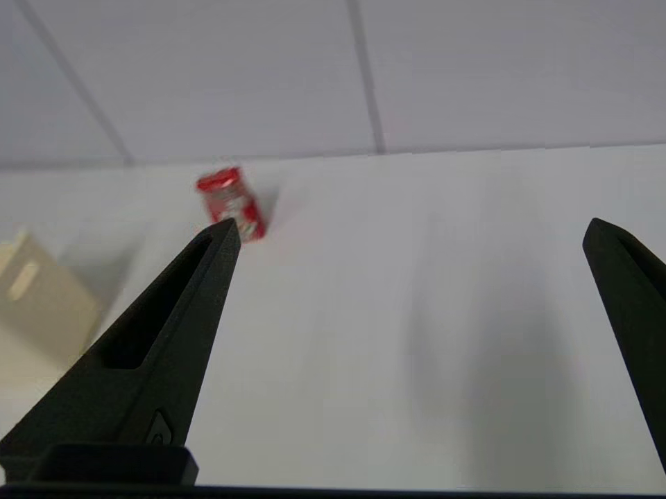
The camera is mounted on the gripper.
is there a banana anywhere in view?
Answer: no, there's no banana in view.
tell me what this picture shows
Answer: it shows a red can and part of a beige container on a white surface, seen between two black gripper fingers.
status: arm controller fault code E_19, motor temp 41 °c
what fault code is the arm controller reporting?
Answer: the arm controller is reporting fault code E_19.
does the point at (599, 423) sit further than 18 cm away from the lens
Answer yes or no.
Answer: yes
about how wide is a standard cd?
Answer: a standard cd is about 12 centimeters across.
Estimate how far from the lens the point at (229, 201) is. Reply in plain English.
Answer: The range from the camera to the point at (229, 201) is 50.2 cm.
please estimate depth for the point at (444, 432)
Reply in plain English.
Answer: In camera coordinates, the point at (444, 432) has a depth of 34.9 cm.
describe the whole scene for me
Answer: a white surface sits in front of a pale wall with visible seams, and most of the surface is empty. a red and white can stands toward the back, with a beige container partly cut off at the left edge. two black gripper fingers reach in from the sides.
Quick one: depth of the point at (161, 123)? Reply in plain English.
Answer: The point at (161, 123) lies at roughly 62.3 cm from the camera.
